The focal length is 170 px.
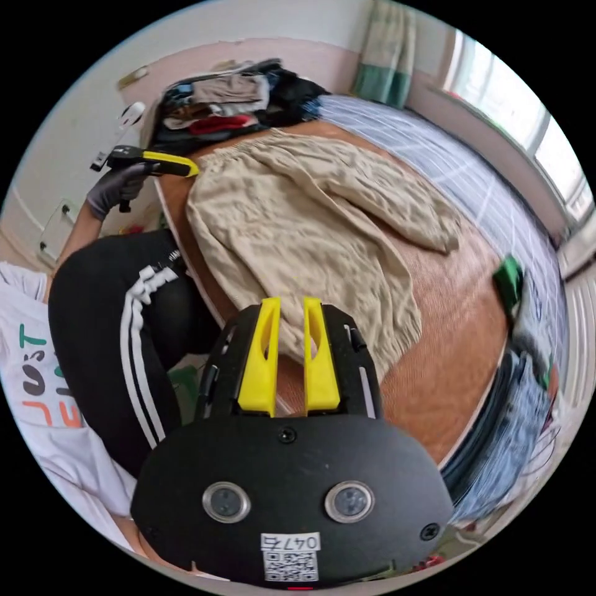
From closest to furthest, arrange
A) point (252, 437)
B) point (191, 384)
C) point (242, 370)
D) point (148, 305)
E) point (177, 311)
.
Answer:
point (252, 437), point (242, 370), point (148, 305), point (177, 311), point (191, 384)

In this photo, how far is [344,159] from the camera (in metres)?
0.316

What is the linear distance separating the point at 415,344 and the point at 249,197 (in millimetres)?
364

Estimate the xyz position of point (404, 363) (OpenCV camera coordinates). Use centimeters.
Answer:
(14.9, 8.6, 21.1)

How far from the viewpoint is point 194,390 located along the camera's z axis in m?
0.605

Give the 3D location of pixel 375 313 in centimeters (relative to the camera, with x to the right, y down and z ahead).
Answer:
(9.6, 1.3, 20.7)

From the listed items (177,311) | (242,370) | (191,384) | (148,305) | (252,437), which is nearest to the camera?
(252,437)

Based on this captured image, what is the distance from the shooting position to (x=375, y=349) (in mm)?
203

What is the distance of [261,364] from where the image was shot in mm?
74

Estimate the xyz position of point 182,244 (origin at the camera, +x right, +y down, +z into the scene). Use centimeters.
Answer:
(-21.1, -10.5, 26.6)

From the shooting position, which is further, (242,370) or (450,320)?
(450,320)

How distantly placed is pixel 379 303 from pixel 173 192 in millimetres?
498

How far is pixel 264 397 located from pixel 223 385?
0.059 feet

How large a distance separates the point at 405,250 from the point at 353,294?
157 mm

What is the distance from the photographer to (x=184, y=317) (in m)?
0.241

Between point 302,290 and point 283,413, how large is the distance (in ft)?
0.534

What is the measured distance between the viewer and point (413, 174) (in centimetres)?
35.5

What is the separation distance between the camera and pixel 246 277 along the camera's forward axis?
0.229 metres

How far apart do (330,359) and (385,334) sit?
16.0 cm

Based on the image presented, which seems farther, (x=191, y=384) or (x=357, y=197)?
(x=191, y=384)

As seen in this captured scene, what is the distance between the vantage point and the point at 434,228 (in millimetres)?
283

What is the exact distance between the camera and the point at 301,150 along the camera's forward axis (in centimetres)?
31.5

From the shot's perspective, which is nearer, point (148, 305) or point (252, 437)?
point (252, 437)
